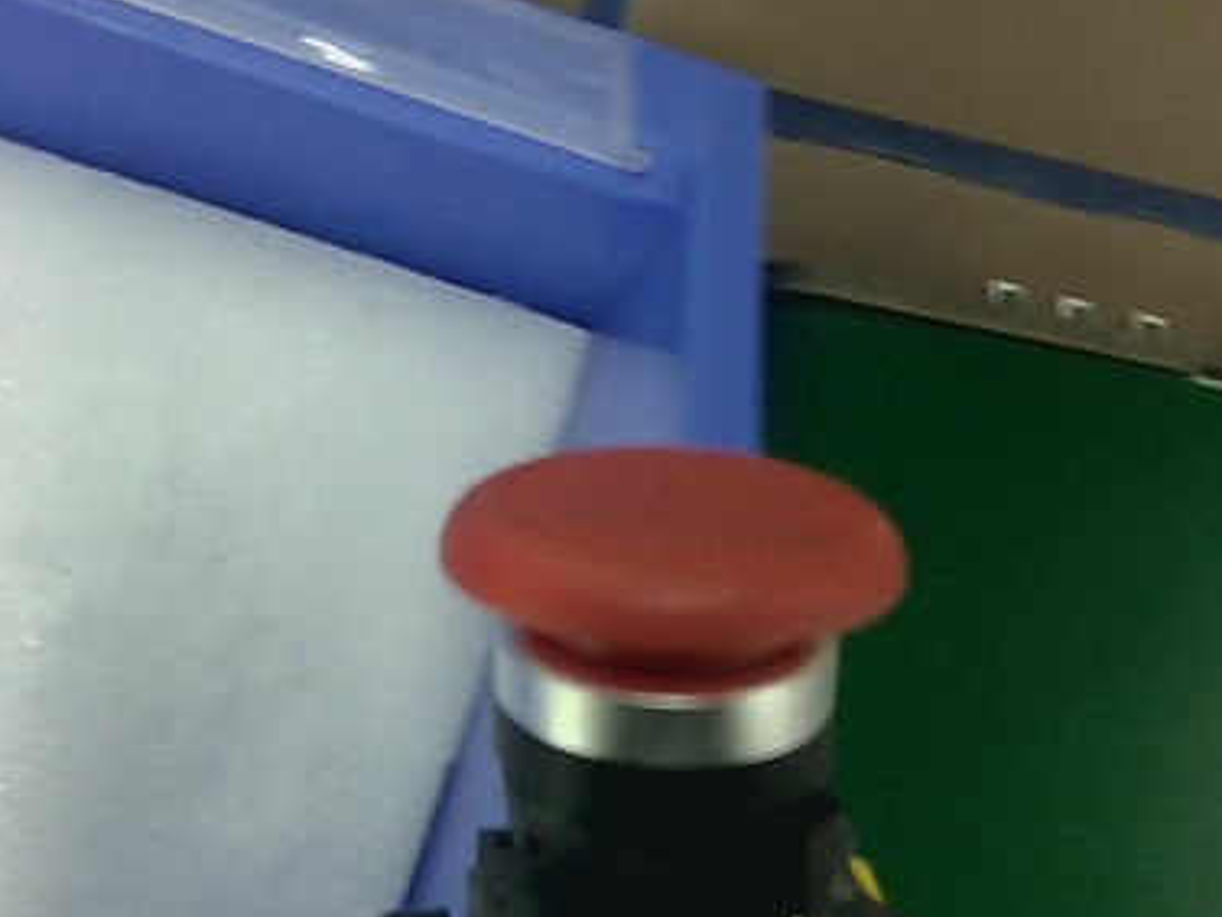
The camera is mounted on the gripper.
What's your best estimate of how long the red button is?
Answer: About 3.9 centimeters.
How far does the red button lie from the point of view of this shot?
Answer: About 11.8 centimeters.
